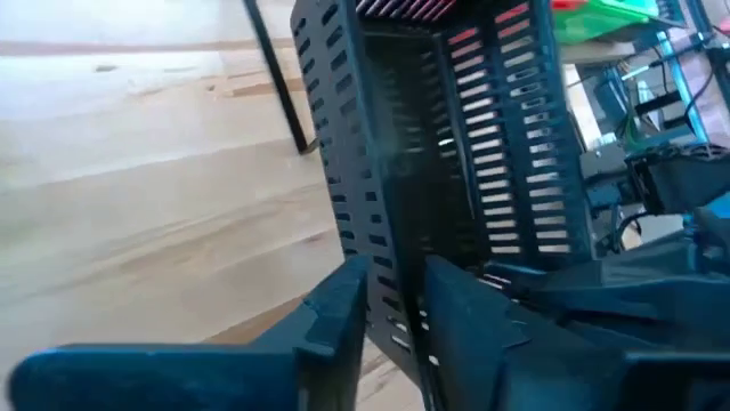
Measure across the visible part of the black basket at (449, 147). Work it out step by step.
Physical span ≈ 12.2 cm
Edge pixels: (333, 208), (579, 152)
Span in pixels = √((579 - 333)² + (208 - 152)²) = 252 px
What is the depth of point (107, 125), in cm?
26.1
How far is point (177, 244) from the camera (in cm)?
26.8
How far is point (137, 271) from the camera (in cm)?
25.2
